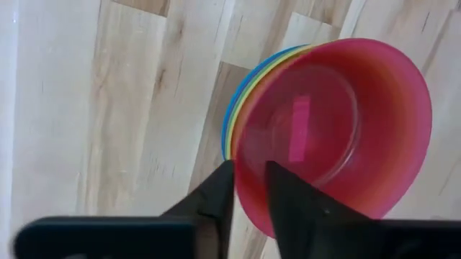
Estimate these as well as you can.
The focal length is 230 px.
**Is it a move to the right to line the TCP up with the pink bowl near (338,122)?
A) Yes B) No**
A)

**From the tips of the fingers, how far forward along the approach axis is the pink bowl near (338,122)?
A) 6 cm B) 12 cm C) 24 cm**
A)

